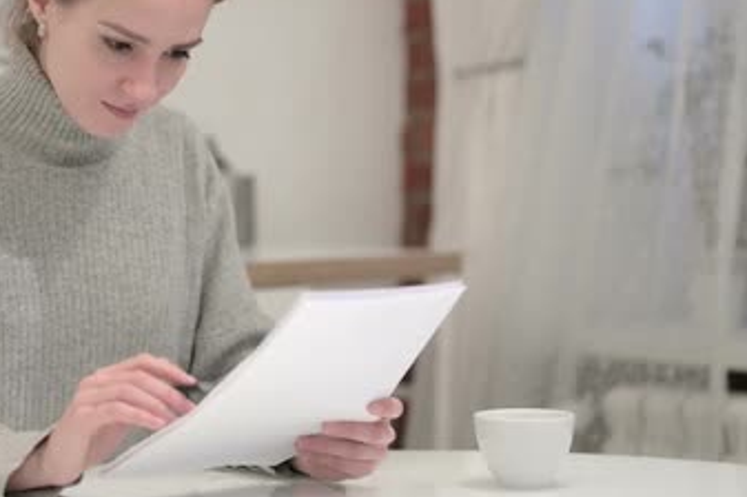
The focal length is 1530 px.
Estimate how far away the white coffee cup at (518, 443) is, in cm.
127.0
